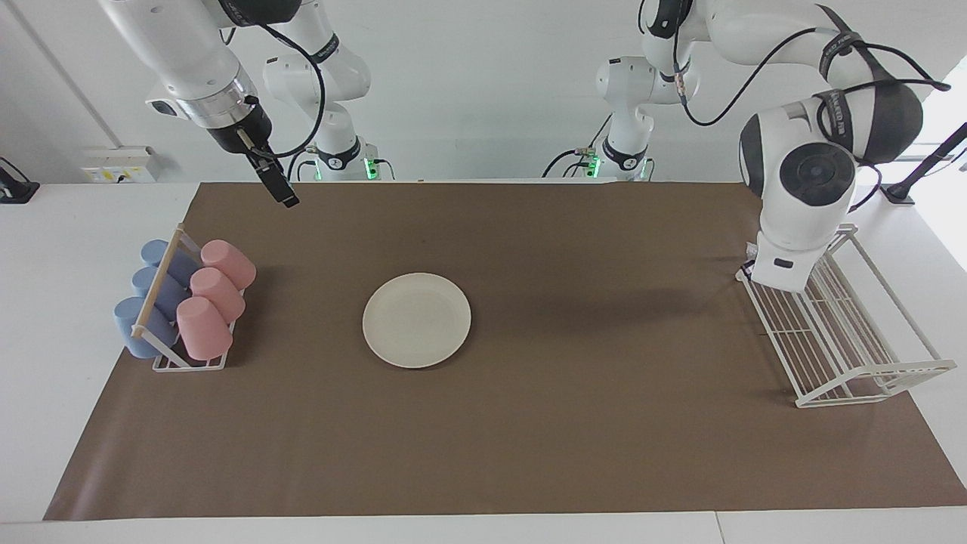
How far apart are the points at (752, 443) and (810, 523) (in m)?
0.142
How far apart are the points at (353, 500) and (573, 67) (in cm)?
152.6
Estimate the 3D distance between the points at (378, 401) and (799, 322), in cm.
90.3
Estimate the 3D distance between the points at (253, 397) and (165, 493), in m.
0.196
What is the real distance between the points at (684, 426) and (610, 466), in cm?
16.7
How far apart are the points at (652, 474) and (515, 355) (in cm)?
32.8
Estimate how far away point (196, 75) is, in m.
0.509
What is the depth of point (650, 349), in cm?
96.6
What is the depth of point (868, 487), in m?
0.825
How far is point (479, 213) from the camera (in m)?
1.182
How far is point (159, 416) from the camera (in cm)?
86.6
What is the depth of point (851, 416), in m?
0.898
